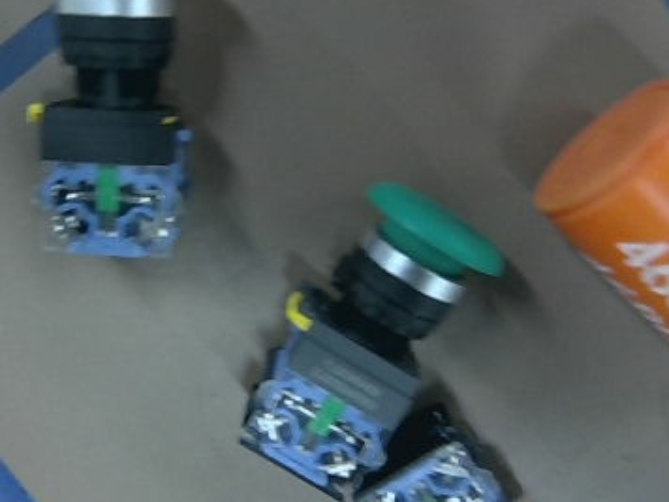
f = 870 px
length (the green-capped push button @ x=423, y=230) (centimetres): 3
